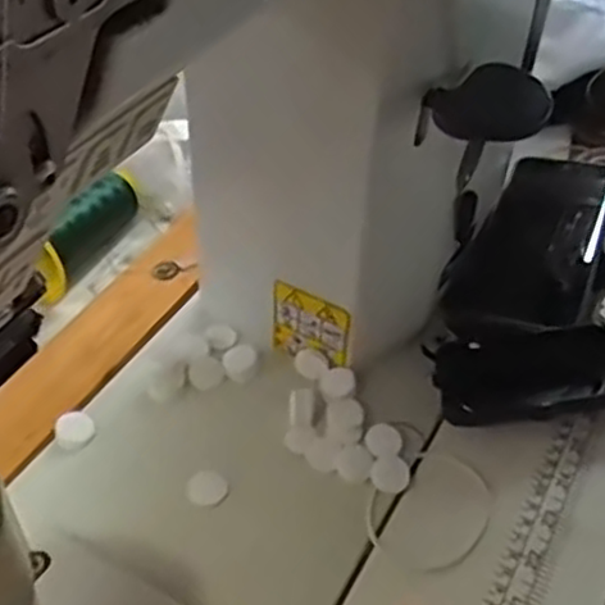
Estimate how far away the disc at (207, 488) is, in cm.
45.2
